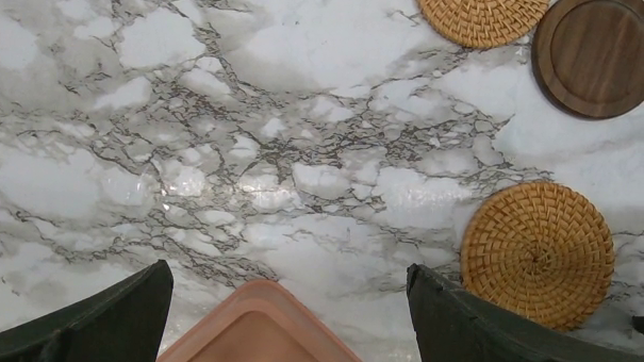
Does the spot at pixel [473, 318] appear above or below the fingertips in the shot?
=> The spot at pixel [473, 318] appears below the fingertips in the shot.
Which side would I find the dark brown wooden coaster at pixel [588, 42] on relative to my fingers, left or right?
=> Right, no doubt.
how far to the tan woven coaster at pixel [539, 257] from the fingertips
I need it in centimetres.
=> My estimate: 21.7 centimetres.
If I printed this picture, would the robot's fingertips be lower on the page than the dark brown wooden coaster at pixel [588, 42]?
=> Yes.
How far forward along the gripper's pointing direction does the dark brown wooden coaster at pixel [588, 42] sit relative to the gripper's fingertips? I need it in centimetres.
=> That'd be 19.4 centimetres.
